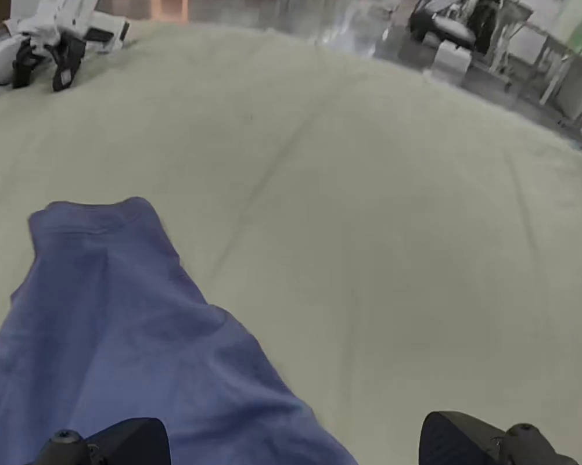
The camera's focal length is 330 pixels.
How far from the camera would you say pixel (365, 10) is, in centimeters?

385.6 centimeters

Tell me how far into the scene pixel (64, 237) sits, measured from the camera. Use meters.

0.201 meters

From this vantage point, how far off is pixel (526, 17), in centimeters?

228.4 centimeters

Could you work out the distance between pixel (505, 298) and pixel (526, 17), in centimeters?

372.5 centimeters

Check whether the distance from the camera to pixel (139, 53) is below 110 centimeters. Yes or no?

yes

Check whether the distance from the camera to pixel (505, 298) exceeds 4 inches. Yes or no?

yes

